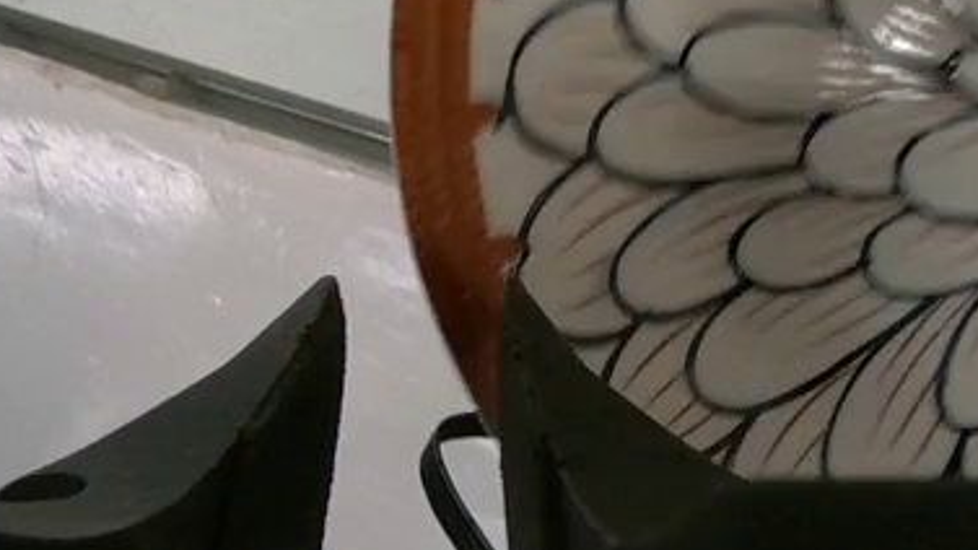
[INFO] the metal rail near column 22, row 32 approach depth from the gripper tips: 0.130 m.
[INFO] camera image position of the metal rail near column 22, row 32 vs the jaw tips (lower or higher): Higher.
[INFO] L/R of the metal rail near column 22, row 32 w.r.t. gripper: Left.
